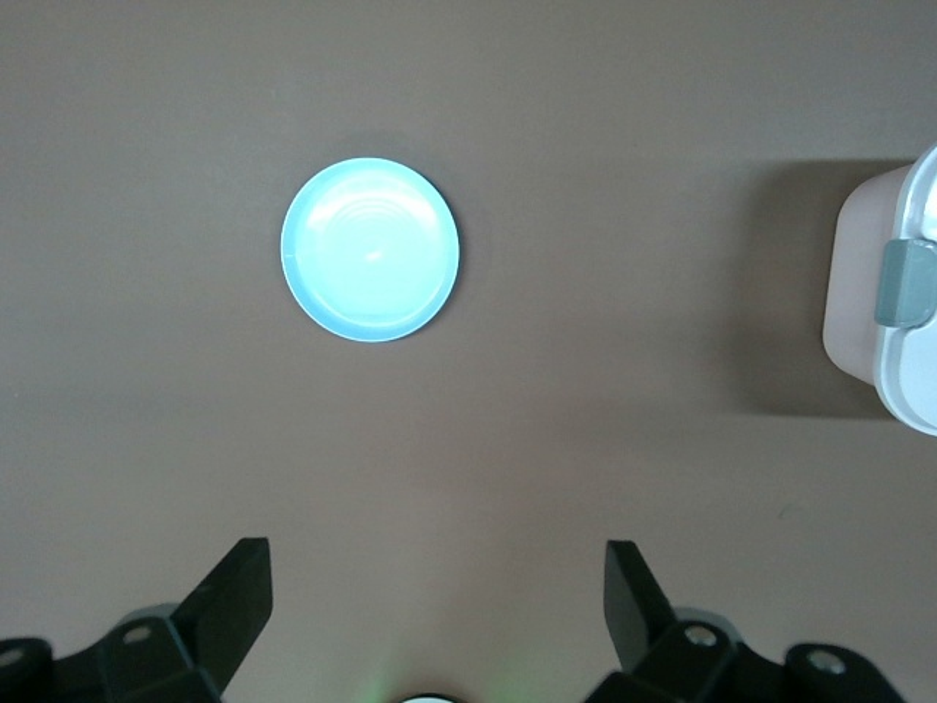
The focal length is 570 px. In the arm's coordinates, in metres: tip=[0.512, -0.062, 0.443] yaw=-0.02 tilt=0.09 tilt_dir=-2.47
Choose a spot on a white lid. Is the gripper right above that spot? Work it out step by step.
White lid: at (905, 355)
Going straight down, the gripper lands at: (493, 354)
Offset right in the image ≈ 0.319 m
Offset up in the image ≈ 0.017 m
Image right, in the arm's axes = (cos(yaw), sin(yaw)) = (cos(-0.02), sin(-0.02)) = (1.000, -0.020)
Image up, in the arm's axes = (-sin(yaw), cos(yaw)) = (0.020, 1.000)
Move = offset right × image right + offset up × image up = 0.319 × (1.000, -0.020) + 0.017 × (0.020, 1.000) = (0.319, 0.011) m
Goal = tip + move = (0.512, -0.062) + (0.319, 0.011) = (0.831, -0.051) m
Distance to move = √(0.319² + 0.011²) = 0.319 m
Lined up (within 0.02 m)? 0.319 ≥ 0.02, so no
